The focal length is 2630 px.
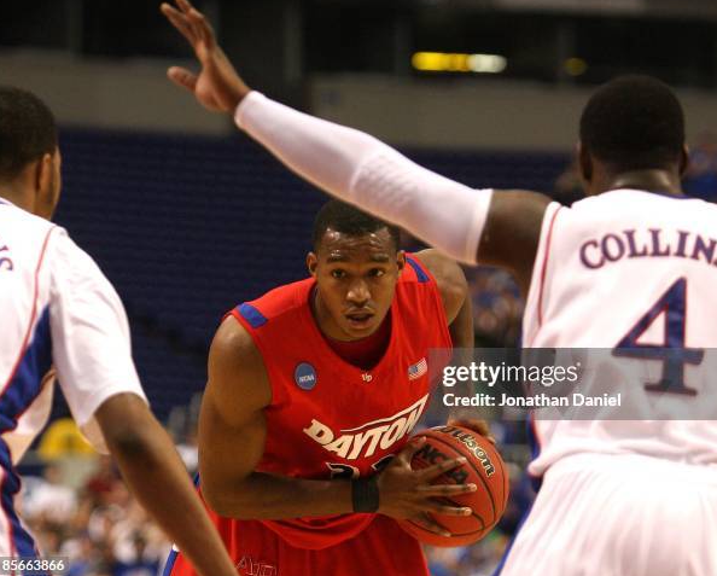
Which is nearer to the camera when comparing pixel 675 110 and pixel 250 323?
pixel 675 110

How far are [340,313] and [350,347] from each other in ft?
1.19

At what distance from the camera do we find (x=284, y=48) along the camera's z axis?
35.3 metres

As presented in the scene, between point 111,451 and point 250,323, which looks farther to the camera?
point 250,323

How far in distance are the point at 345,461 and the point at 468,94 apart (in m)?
27.9

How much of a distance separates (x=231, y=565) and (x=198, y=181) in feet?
92.5

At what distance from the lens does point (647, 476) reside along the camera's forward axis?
213 inches

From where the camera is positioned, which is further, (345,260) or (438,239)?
(345,260)

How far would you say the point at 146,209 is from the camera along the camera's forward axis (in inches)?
1293

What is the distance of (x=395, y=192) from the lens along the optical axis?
568 cm

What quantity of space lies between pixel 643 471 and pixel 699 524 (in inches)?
6.8

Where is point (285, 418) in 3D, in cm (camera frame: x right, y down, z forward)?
(-24, 43, 858)

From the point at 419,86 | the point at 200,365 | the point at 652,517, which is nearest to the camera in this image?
the point at 652,517

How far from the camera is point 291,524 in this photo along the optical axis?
29.4ft

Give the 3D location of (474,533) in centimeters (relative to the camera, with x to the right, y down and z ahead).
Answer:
(38, 80, 854)

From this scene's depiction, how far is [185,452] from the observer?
21.7 m

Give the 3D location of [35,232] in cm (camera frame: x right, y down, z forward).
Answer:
(-74, -13, 599)

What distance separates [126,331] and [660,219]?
1.19m

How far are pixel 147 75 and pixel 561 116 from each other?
6227 millimetres

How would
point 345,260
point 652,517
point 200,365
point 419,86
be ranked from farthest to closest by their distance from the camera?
point 419,86 > point 200,365 > point 345,260 > point 652,517

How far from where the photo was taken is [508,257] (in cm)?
561

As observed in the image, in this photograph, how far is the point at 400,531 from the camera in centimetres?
929

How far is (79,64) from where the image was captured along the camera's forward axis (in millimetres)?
33784
